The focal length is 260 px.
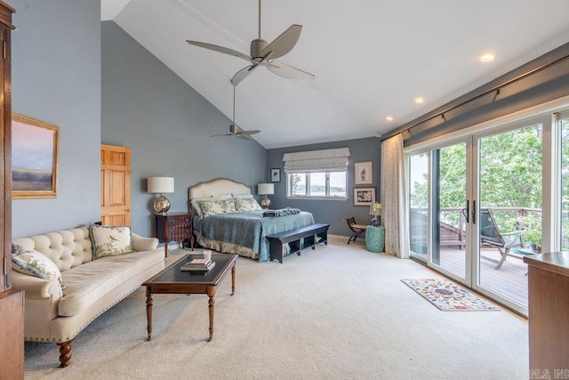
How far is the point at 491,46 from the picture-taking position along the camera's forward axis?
2.47m

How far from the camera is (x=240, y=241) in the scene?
493 centimetres

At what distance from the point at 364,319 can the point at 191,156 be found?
16.2 feet

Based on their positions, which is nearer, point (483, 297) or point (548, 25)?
point (548, 25)

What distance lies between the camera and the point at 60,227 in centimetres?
304

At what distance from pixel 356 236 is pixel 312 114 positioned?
2.95 m

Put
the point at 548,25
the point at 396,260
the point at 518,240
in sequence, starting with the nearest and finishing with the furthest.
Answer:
the point at 548,25
the point at 518,240
the point at 396,260

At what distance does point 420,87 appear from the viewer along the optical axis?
356 centimetres

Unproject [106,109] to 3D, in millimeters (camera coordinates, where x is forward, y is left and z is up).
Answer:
(4574, 3087, 1386)

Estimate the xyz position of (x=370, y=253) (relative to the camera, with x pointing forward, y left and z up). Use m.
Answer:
(5.21, -1.69, -1.25)

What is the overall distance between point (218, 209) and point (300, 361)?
427 cm

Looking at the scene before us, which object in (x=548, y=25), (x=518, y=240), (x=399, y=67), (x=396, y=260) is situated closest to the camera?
(x=548, y=25)

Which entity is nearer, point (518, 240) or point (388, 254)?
point (518, 240)

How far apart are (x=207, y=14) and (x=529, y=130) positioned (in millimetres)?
4146

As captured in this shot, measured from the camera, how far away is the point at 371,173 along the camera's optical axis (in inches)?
245

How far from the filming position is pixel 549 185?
236 centimetres

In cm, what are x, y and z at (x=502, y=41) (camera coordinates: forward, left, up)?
(237, -196, 133)

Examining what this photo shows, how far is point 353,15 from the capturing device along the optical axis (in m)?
2.82

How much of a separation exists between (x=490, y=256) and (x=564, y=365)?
2.23 metres

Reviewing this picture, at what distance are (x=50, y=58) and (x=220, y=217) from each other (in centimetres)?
340

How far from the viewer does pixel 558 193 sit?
2.33 m

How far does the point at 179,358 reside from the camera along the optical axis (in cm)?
199

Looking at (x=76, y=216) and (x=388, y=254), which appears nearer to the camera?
(x=76, y=216)
